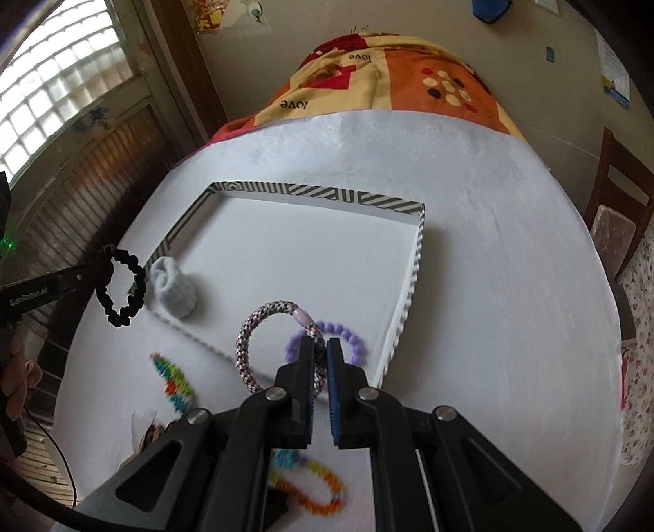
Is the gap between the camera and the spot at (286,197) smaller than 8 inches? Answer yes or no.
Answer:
No
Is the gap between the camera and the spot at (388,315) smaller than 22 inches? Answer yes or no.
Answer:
Yes
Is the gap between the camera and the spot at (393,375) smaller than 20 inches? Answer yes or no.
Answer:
Yes
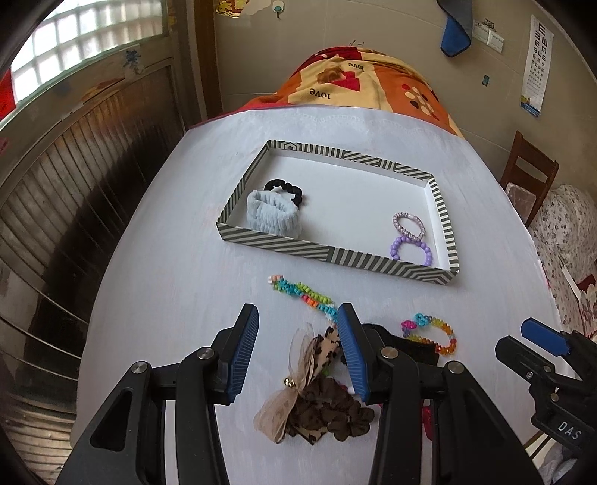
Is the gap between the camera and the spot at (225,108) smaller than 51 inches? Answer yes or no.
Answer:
Yes
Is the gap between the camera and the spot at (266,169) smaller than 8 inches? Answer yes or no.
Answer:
No
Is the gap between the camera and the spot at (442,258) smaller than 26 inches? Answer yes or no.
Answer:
Yes
